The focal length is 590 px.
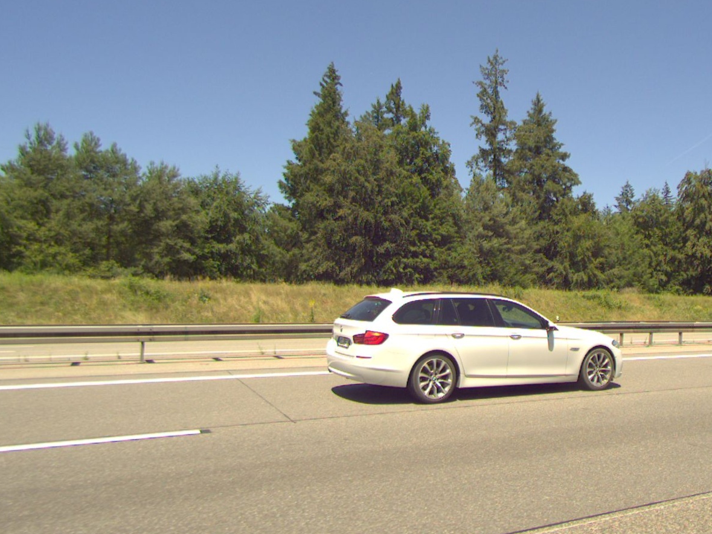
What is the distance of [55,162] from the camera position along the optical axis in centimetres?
5125

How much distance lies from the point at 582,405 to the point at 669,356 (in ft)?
23.7

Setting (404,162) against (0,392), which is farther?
(404,162)

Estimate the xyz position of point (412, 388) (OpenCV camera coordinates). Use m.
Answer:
(0.84, 1.69, 8.56)

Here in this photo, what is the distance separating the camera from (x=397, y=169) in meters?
58.2

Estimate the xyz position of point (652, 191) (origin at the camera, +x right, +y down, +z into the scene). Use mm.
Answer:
(38888, -9637, 73852)

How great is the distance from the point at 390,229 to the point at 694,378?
43.5 meters

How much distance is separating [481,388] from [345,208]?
44030mm

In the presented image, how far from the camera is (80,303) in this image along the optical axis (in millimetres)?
32518

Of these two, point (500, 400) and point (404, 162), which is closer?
point (500, 400)

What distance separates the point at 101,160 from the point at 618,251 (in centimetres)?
5521

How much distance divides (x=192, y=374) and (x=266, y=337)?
0.88 metres

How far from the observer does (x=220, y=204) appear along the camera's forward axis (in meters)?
61.9

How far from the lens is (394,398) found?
7882 millimetres

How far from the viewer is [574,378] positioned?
9.61 m

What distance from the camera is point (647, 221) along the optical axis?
2901 inches

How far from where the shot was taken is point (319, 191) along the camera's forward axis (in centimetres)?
5348

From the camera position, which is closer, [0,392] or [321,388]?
[321,388]

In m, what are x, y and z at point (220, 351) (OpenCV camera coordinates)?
(-1.52, 0.94, 7.09)

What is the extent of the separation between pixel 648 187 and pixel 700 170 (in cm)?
650

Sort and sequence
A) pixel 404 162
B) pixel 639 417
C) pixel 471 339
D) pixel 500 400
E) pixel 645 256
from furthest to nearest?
pixel 645 256 → pixel 404 162 → pixel 471 339 → pixel 500 400 → pixel 639 417

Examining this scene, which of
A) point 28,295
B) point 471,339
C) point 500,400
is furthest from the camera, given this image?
point 28,295

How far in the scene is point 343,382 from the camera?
295 inches
